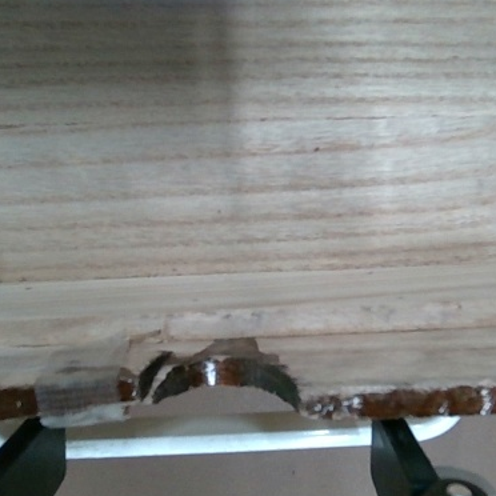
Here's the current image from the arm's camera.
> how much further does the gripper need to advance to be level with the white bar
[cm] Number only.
0.7
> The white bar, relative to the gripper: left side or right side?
right
